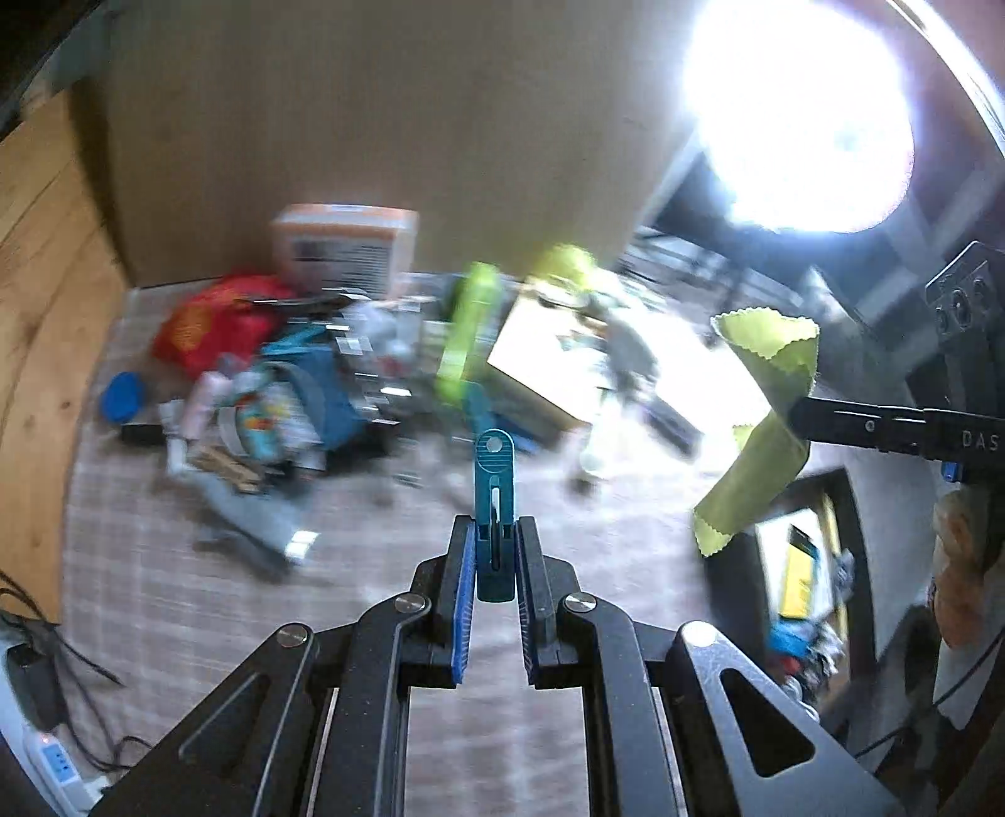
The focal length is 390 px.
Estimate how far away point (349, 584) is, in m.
0.219
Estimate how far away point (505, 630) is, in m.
0.233
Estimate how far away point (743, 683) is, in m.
0.049
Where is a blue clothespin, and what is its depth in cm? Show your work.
Location: (494, 449)
Edges: (493, 428), (496, 601)
Size in pixels = √((496 - 493)² + (601 - 428)²) = 173 px
Real size ≈ 5.5 cm
Distance from the camera = focal length · real size / size in pixels = 390 · 5.5 / 173 = 12.4 cm
